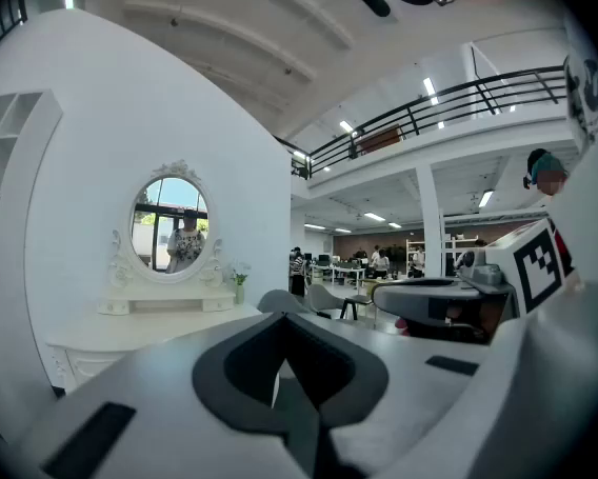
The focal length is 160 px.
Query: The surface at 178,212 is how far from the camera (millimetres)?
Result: Depth: 801 mm.
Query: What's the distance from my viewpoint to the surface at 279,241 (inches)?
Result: I'd estimate 51.6 in.
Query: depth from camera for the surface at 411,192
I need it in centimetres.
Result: Estimated at 315.1 cm.
